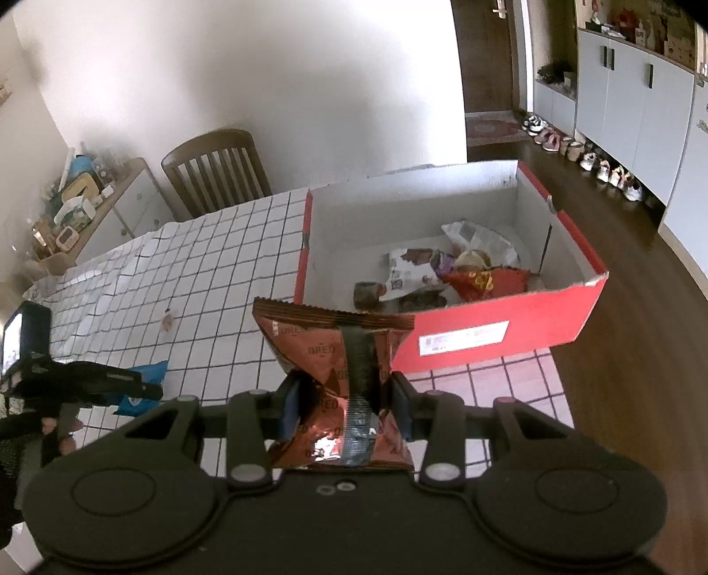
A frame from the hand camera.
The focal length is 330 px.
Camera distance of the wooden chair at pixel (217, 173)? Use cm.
114.8 centimetres.
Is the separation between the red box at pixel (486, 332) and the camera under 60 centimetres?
yes
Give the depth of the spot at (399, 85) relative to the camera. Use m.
0.968 metres from the camera.
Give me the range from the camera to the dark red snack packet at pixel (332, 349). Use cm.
Its depth is about 11.2 centimetres.
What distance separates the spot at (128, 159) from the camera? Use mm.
Depth: 1063 millimetres.
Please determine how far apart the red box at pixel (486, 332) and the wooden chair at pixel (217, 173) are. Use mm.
I get 1206 millimetres.
